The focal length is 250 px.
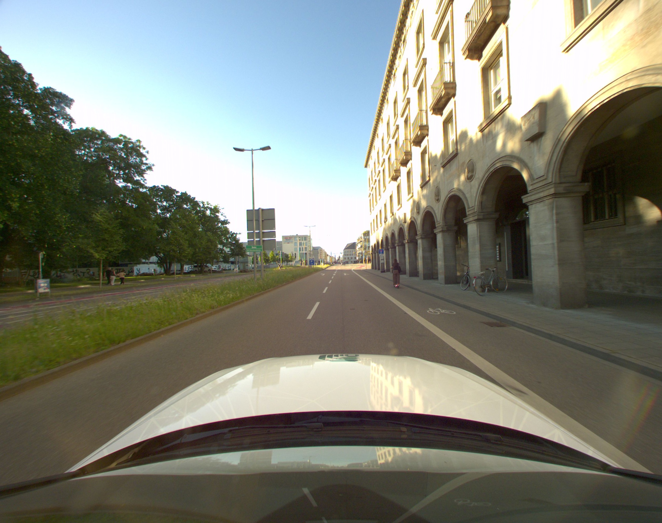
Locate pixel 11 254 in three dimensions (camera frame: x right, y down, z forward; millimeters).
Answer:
(-29384, -488, 22477)

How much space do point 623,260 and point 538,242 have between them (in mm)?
3653

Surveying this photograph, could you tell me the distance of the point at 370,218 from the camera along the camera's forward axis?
1796 inches

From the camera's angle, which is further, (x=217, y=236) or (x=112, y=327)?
(x=217, y=236)

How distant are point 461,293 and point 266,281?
9.78 metres

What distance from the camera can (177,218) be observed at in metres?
41.6

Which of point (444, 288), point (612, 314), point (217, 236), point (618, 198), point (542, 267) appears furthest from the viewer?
point (217, 236)

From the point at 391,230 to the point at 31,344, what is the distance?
26797 millimetres

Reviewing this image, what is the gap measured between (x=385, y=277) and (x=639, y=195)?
653 inches

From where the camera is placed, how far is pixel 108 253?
2273cm

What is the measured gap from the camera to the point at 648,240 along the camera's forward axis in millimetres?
7402

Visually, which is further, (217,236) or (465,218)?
(217,236)

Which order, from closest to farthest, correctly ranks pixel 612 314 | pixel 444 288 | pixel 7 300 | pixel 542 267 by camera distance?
pixel 612 314, pixel 542 267, pixel 444 288, pixel 7 300

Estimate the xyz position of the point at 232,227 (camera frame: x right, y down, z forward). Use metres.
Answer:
(-21.37, -6.73, 51.22)

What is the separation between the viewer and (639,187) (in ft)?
24.9

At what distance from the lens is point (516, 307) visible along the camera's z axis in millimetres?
6984

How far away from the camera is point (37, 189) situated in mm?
18482

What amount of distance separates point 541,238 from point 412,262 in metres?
14.1

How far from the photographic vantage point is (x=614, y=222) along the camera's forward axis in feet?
27.2

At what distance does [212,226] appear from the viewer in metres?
48.9

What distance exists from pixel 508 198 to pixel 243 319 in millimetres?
14424

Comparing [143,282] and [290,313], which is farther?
[143,282]

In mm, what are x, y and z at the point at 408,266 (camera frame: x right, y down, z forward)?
(6235, 584, 21193)
